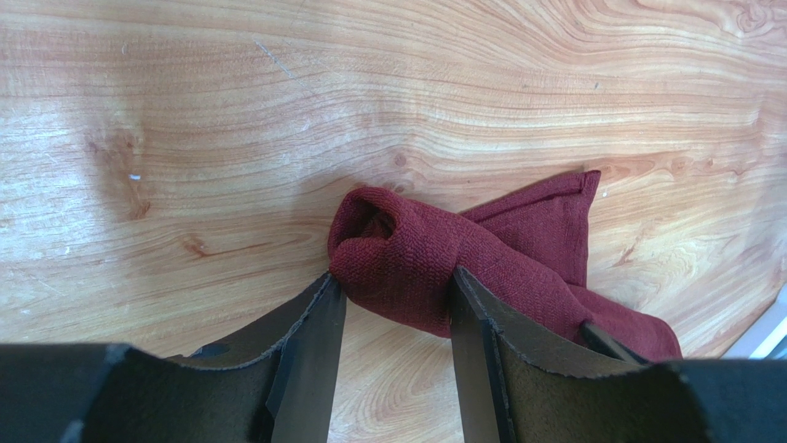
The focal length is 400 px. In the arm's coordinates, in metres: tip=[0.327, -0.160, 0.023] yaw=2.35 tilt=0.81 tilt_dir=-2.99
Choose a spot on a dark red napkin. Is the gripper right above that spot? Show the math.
Dark red napkin: pixel (416, 263)
Going straight down, the gripper lands at: (397, 276)
Gap right in the image ≈ 0.002 m
Gap up in the image ≈ 0.008 m
Image right, in the arm's axes = (cos(yaw), sin(yaw)) = (cos(2.35), sin(2.35)) = (-0.703, 0.711)
Image up, in the arm's axes = (-sin(yaw), cos(yaw)) = (-0.711, -0.703)
Move = gap right * image right + gap up * image up = 0.002 * (-0.703, 0.711) + 0.008 * (-0.711, -0.703) = (-0.007, -0.004) m
Target = tip + move = (0.327, -0.160) + (-0.007, -0.004) = (0.320, -0.164) m
Distance to move = sqrt((-0.007)^2 + (-0.004)^2) = 0.008 m
Lined up (within 0.02 m)? 0.008 < 0.02, so yes
